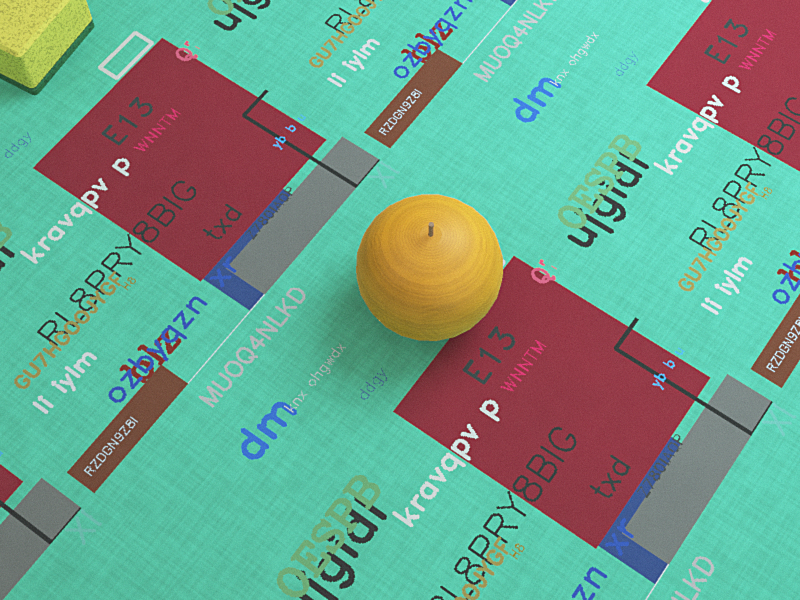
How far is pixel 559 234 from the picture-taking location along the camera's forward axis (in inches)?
27.83

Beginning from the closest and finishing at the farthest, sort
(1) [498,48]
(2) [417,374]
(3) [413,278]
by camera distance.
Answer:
(3) [413,278] → (2) [417,374] → (1) [498,48]

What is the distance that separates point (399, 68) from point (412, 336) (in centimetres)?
18.6

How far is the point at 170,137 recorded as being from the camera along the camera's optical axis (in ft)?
2.41

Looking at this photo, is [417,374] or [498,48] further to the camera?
[498,48]

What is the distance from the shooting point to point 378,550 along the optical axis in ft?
2.07

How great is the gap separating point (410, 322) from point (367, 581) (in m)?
0.13

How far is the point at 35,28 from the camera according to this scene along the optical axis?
2.362ft

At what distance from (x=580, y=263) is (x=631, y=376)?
6.9 centimetres

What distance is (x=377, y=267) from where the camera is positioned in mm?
633

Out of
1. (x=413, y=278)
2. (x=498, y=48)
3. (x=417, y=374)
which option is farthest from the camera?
(x=498, y=48)

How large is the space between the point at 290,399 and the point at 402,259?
3.86 inches

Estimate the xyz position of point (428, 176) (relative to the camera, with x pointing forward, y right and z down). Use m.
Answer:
(0.723, 0.016, -0.069)

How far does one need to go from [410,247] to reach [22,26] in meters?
0.27

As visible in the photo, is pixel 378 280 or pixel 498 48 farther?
pixel 498 48

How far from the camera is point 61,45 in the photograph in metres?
0.74

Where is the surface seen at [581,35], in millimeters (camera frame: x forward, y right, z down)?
(766, 107, -155)

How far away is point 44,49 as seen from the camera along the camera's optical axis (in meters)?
0.73

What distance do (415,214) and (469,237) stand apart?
0.03m

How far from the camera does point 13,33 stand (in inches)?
28.29

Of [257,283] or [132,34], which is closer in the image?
[257,283]

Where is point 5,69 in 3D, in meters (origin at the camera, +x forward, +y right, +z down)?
(0.736, -0.223, -0.130)

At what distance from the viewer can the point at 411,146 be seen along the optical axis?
2.401 ft
